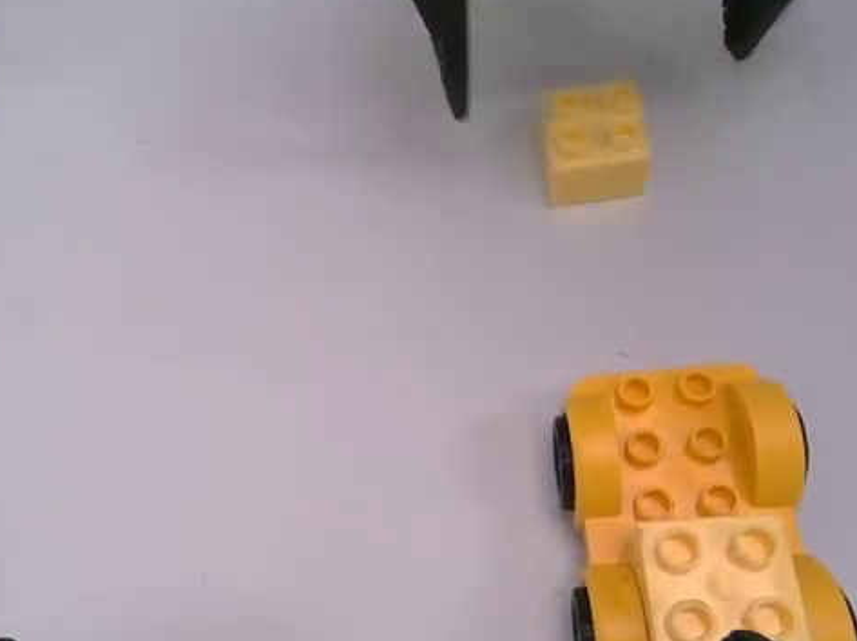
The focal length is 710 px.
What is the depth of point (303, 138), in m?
0.29
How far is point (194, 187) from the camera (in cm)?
28.8
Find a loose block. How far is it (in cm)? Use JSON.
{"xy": [598, 145], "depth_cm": 23.5}
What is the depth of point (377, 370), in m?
0.24
